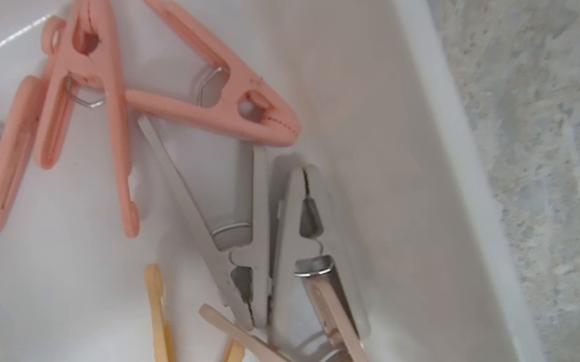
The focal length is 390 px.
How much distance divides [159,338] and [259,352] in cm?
3.7

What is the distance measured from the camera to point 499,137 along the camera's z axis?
0.542 ft

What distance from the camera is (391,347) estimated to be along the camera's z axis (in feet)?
0.486

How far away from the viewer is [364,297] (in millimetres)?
146

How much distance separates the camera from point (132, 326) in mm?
137

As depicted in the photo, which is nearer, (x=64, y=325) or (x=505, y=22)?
(x=64, y=325)

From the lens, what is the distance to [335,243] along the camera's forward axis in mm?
138

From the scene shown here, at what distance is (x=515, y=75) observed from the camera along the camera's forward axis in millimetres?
167

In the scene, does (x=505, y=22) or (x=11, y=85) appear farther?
(x=505, y=22)

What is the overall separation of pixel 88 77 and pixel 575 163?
0.562 feet

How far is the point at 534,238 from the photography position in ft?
0.545

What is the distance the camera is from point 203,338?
5.52 inches

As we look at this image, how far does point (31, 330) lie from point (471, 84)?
18.4 cm

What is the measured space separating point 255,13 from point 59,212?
0.098 metres

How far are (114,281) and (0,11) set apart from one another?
0.097 meters

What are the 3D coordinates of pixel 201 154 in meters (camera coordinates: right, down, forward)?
(-0.033, -0.009, 0.142)

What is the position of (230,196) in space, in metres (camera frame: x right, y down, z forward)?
(-0.022, 0.006, 0.143)

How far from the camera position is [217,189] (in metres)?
0.142

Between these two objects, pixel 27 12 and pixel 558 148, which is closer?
pixel 27 12

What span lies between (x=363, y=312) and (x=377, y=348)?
0.055 feet

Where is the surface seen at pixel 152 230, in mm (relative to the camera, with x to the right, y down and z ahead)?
(-52, 17, 139)
